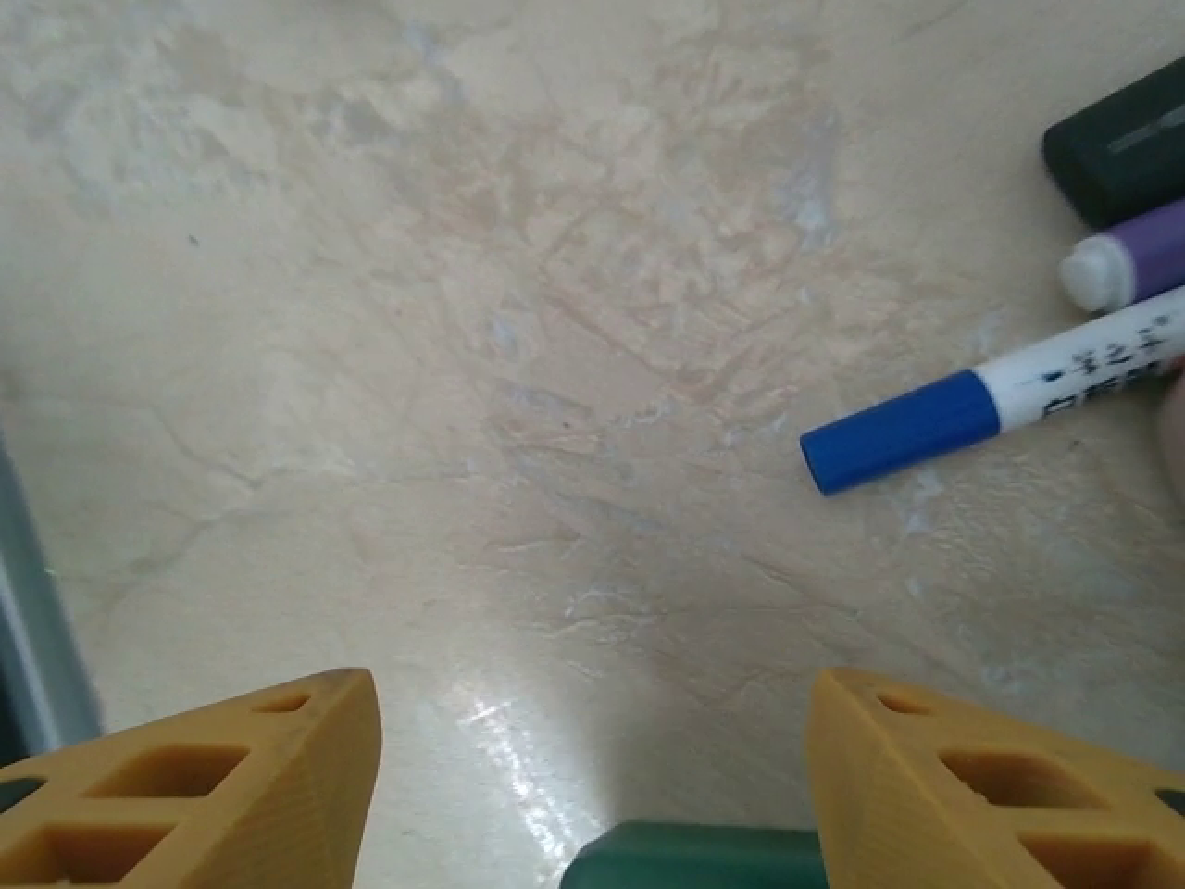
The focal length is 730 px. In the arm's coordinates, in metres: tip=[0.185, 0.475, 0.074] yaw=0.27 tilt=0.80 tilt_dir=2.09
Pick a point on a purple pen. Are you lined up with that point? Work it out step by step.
Purple pen: pixel (1139, 250)
Going straight down, the gripper lands at: (667, 688)
Gap right in the image ≈ 0.092 m
Gap up in the image ≈ 0.076 m
Image right, in the arm's axes = (cos(yaw), sin(yaw)) = (cos(0.27), sin(0.27)) = (0.964, 0.267)
Image up, in the arm's axes = (-sin(yaw), cos(yaw)) = (-0.267, 0.964)
Move = gap right × image right + gap up × image up = 0.092 × (0.964, 0.267) + 0.076 × (-0.267, 0.964) = (0.068, 0.098) m
Goal = tip + move = (0.185, 0.475) + (0.068, 0.098) = (0.253, 0.573) m
Distance to move = √(0.068² + 0.098²) = 0.119 m
Lined up (within 0.02 m)? 0.119 ≥ 0.02, so no
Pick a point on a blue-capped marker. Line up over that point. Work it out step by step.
Blue-capped marker: pixel (1000, 399)
Going straight down, the gripper lands at: (667, 688)
Gap right in the image ≈ 0.065 m
Gap up in the image ≈ 0.051 m
Image right, in the arm's axes = (cos(yaw), sin(yaw)) = (cos(0.27), sin(0.27)) = (0.964, 0.267)
Image up, in the arm's axes = (-sin(yaw), cos(yaw)) = (-0.267, 0.964)
Move = gap right × image right + gap up × image up = 0.065 × (0.964, 0.267) + 0.051 × (-0.267, 0.964) = (0.049, 0.067) m
Goal = tip + move = (0.185, 0.475) + (0.049, 0.067) = (0.234, 0.542) m
Distance to move = √(0.049² + 0.067²) = 0.083 m
Lined up already (within 0.02 m)? 0.083 ≥ 0.02, so no
